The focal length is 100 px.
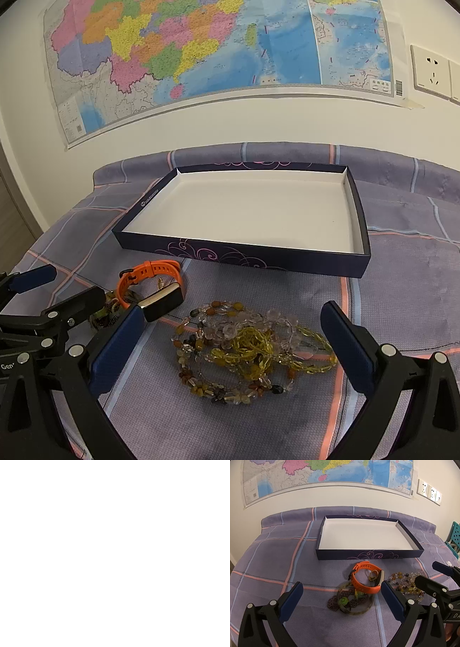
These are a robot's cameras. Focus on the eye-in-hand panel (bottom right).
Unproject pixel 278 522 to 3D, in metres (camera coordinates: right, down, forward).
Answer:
(-0.322, -0.153, 0.373)

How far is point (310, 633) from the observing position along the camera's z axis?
102 millimetres

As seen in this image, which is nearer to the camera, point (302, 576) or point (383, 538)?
point (302, 576)

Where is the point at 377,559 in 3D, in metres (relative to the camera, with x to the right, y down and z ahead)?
(0.079, 0.015, 0.223)

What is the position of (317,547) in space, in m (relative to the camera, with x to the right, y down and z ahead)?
(-0.060, -0.013, 0.207)

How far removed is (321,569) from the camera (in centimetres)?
19.6

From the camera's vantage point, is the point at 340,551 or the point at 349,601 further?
the point at 340,551

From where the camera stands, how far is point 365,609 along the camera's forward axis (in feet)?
0.457

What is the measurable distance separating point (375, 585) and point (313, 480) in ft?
1.387

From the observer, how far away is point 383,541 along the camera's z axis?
27.5cm

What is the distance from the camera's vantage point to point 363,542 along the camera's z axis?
0.267 m

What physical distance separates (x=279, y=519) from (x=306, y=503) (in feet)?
0.516

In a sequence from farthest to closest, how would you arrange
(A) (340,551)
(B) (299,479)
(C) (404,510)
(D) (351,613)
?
(C) (404,510) > (B) (299,479) > (A) (340,551) > (D) (351,613)

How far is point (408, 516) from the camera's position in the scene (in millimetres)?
398

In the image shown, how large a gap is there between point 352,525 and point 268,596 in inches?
12.77

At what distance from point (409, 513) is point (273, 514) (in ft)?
2.309

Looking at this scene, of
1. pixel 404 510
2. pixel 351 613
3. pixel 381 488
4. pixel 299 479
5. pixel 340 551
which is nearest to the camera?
pixel 351 613

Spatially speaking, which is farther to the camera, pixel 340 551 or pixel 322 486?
pixel 322 486

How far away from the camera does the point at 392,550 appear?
0.206 m

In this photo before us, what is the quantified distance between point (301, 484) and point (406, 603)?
475mm

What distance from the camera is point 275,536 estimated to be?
0.891 ft

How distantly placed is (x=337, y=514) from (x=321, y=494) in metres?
0.113

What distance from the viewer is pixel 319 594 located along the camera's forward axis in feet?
0.506
